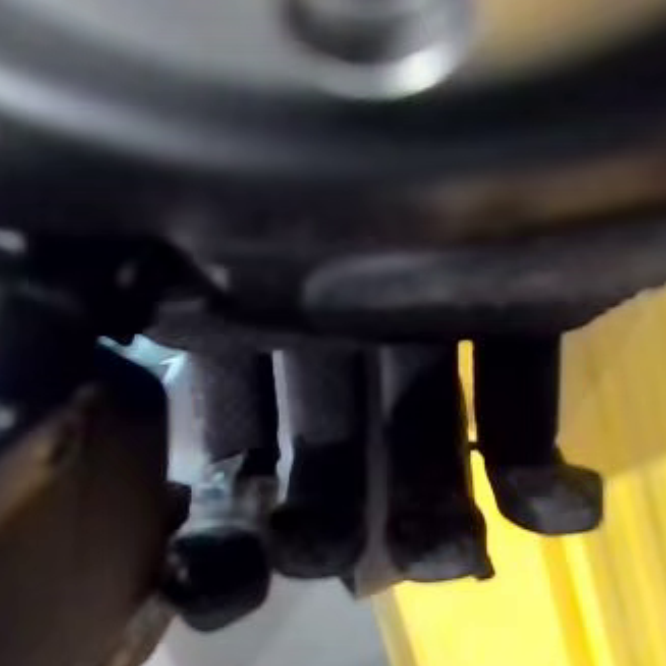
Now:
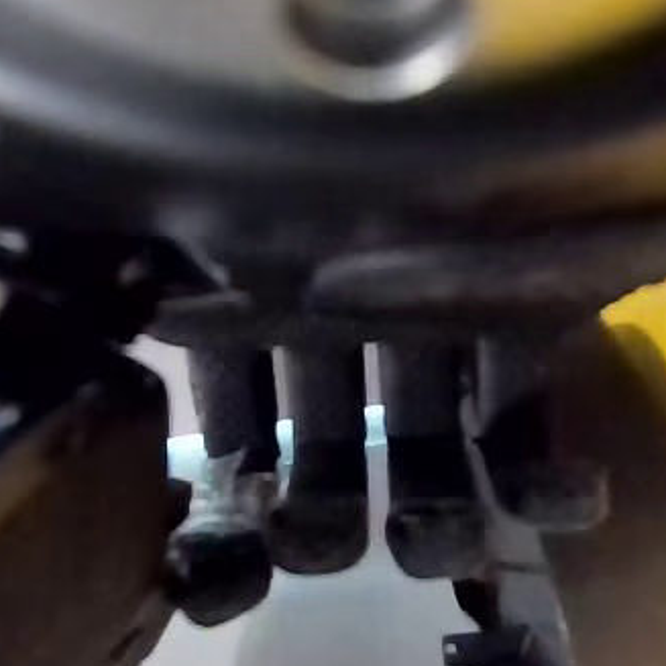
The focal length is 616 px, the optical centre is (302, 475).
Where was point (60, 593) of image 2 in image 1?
on the gripper
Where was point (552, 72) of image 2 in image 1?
on the gripper
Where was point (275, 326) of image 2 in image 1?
on the gripper
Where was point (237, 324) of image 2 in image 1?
on the gripper
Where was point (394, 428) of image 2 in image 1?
on the gripper
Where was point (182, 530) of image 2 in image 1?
on the gripper
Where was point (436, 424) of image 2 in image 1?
moved
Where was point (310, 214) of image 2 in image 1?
on the gripper
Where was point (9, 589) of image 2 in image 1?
on the gripper
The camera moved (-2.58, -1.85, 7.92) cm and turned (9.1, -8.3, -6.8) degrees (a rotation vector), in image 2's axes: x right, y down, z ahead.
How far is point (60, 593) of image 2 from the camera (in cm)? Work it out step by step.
Same point in image 1: it moves with the camera, so can't triangulate
Estimated depth ≈ 6.8 cm
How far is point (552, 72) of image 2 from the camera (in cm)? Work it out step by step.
Same point in image 1: it moves with the camera, so can't triangulate
Estimated depth ≈ 4.4 cm
